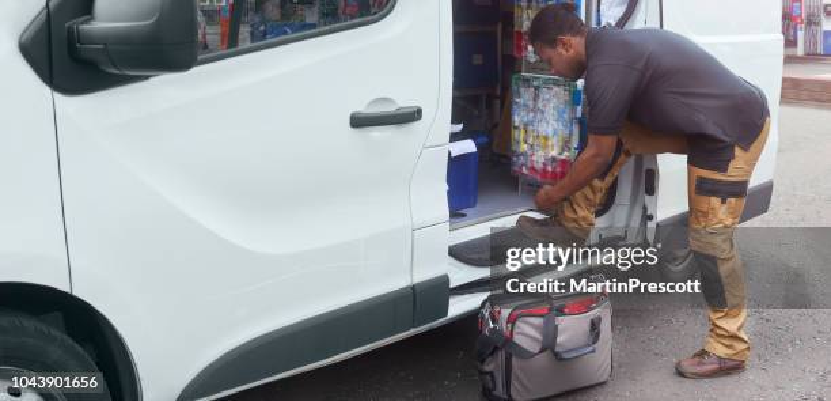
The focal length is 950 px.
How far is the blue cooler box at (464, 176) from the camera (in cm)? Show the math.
Edges: (463, 139), (461, 211)
Physical size ~ 34.8 cm
Apparent size = sqrt((463 - 461)**2 + (211 - 139)**2) = 72 px
Depth = focal length * physical size / apparent size = 950 * 34.8 / 72 = 459.2 cm
